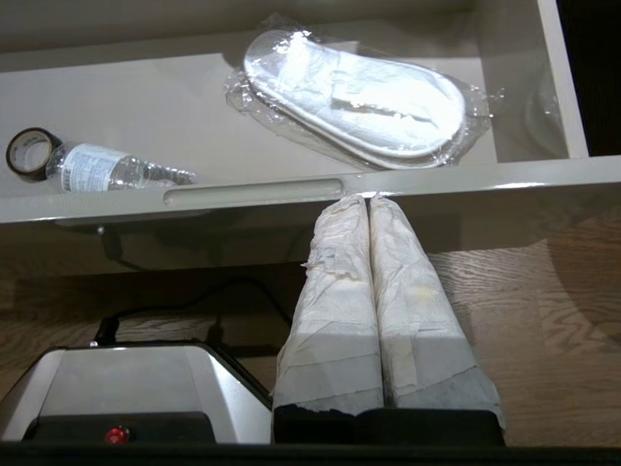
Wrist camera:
<question>If I'm looking through this camera, how far away is the spot at pixel (485, 210)?</question>
<answer>31.4 cm</answer>
<question>For the log: distance between the spot at pixel (451, 175) and the spot at pixel (112, 404)?</question>
<answer>56.4 cm</answer>
<question>What's the as-the-crow-flies distance from the spot at pixel (322, 91) to the spot at pixel (5, 46)?</question>
<answer>43.6 cm</answer>
<question>Who is nearer to the camera, the spot at pixel (451, 175) or the spot at pixel (19, 151)?</question>
<answer>the spot at pixel (451, 175)</answer>
<question>From the camera's point of view, which is nearer: the spot at pixel (5, 46) or the spot at pixel (437, 222)?</question>
<answer>the spot at pixel (437, 222)</answer>
<question>Give the depth of the spot at pixel (112, 404) relative to the camera.</question>
<answer>59.4 cm</answer>
<question>Could you work out the distance between the spot at pixel (485, 210) and the spot at pixel (19, 151)?</question>
<answer>55.4 cm</answer>
<question>Distance of the spot at pixel (322, 91) from the lens?</question>
<answer>49.3 cm</answer>
